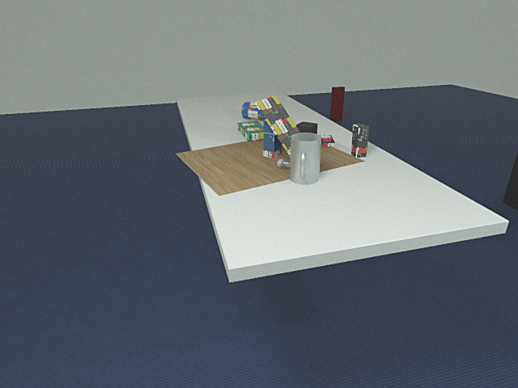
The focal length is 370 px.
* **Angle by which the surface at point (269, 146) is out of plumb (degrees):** 0°
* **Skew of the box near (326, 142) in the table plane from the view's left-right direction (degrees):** 89°
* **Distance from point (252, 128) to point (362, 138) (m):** 0.383 meters
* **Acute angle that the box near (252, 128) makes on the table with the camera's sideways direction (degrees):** 74°
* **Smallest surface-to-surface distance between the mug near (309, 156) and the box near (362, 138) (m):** 0.178 meters
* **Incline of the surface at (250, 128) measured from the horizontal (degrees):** 0°
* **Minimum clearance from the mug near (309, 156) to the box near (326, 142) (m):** 0.221 meters
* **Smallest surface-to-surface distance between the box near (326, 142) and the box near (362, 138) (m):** 0.075 meters
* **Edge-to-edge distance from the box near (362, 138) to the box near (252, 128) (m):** 0.271 meters
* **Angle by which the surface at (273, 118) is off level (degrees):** 50°
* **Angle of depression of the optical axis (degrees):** 26°
